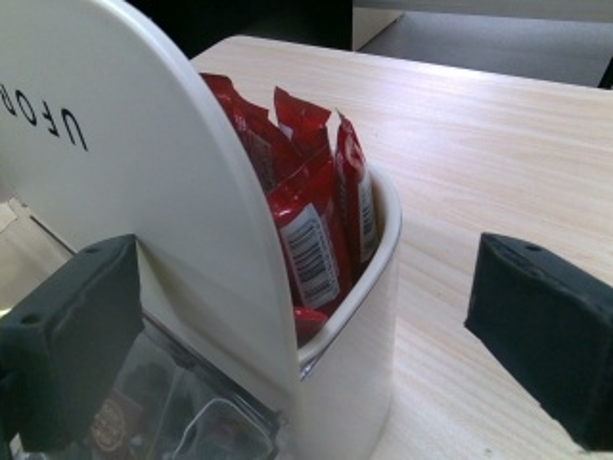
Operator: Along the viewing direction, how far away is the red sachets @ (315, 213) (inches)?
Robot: 4.3 inches
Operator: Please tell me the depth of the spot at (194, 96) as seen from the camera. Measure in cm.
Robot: 6.3 centimeters
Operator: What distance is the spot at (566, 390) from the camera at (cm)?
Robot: 7.3 centimeters
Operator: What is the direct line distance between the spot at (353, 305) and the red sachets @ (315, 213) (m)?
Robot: 0.025 meters
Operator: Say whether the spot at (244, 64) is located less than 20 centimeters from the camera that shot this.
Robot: Nope
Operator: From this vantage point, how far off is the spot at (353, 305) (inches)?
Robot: 4.0 inches
